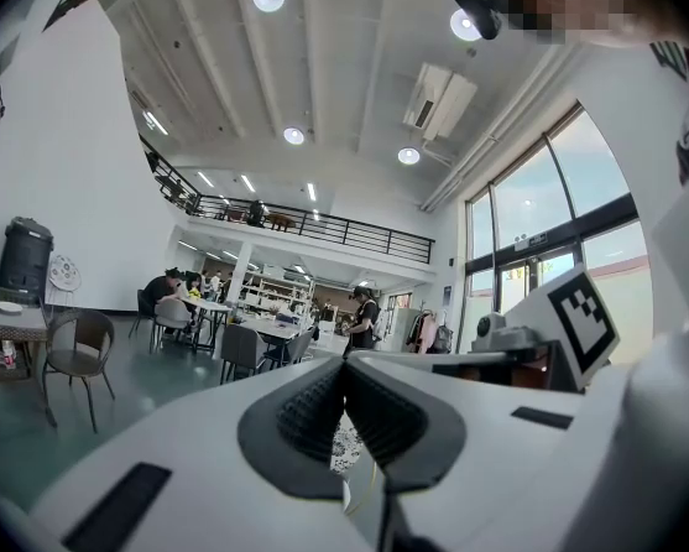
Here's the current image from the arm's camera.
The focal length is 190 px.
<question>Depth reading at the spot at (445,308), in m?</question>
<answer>3.93</answer>
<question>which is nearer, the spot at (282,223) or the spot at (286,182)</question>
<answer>spot at (282,223)</answer>
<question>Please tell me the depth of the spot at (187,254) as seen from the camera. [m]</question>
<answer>5.91</answer>
